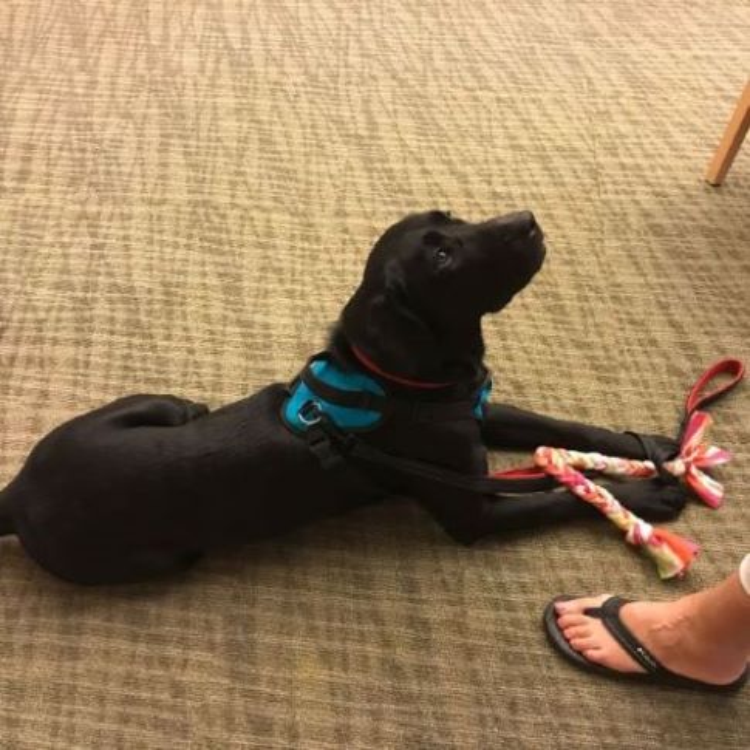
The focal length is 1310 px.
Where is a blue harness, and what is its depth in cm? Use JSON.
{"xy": [350, 398], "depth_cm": 146.9}
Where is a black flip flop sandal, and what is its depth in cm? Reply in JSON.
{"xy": [628, 648], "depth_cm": 147.7}
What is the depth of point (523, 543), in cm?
160.9
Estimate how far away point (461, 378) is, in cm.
148.9
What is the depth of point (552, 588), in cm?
156.8
